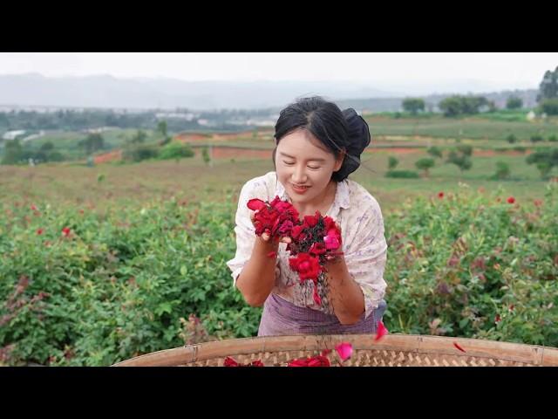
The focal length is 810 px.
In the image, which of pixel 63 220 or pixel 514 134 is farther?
pixel 514 134

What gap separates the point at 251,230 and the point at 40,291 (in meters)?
1.77

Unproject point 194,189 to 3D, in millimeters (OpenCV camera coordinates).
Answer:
(-606, -141, 5809)

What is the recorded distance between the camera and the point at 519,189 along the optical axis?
5.80m

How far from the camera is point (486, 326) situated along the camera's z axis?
3.27 meters

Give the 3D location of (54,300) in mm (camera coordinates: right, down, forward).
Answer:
(-966, 392, 3471)

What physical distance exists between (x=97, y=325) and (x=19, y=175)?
10.8 feet

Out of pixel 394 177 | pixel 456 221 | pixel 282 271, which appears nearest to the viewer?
pixel 282 271

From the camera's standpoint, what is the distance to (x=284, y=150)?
192 cm

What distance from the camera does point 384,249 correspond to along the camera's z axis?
212cm

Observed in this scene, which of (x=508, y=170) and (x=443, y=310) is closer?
(x=443, y=310)

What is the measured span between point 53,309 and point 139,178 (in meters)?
2.82

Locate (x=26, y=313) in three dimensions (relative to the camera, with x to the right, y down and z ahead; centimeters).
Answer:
(-104, 43, 333)

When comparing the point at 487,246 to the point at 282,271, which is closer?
the point at 282,271

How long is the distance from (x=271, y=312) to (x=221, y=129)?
3.98 meters

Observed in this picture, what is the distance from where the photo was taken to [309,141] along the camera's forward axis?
1916 millimetres

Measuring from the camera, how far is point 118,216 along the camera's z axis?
15.3 feet

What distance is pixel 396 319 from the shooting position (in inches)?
129

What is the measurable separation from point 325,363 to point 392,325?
133cm

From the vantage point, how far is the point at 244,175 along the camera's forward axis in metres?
5.80

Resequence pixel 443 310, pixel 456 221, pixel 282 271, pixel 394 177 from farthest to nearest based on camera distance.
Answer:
pixel 394 177 → pixel 456 221 → pixel 443 310 → pixel 282 271

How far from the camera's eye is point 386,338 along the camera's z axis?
2.09m

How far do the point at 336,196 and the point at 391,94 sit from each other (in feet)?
12.9
